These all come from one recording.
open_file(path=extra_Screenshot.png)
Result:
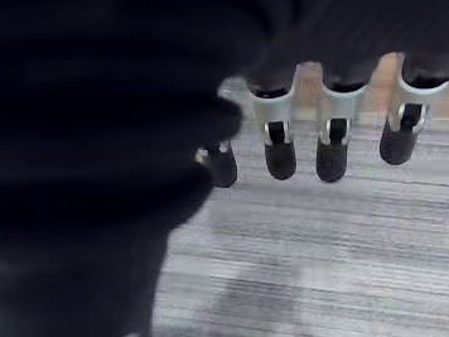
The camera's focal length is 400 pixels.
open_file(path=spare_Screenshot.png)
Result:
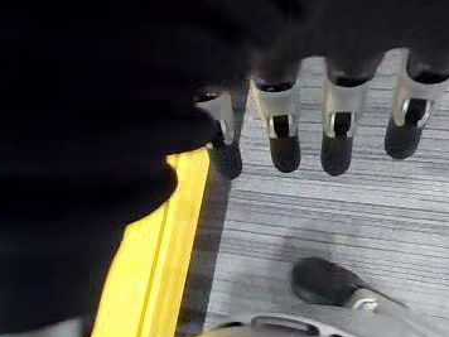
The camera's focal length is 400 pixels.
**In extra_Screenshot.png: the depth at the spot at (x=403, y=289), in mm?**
530 millimeters

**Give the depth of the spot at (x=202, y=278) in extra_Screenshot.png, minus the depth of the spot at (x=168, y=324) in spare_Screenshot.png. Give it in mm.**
81 millimeters

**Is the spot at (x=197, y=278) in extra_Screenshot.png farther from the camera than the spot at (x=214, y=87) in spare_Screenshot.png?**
yep

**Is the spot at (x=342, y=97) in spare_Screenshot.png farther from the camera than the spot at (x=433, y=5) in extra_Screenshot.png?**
yep

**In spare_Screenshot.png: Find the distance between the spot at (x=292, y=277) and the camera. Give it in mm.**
560 millimeters

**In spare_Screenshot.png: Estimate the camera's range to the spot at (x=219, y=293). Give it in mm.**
606 millimeters

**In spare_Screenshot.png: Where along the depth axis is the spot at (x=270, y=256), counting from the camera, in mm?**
596 millimeters

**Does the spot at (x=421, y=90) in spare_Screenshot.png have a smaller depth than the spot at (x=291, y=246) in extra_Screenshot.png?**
yep

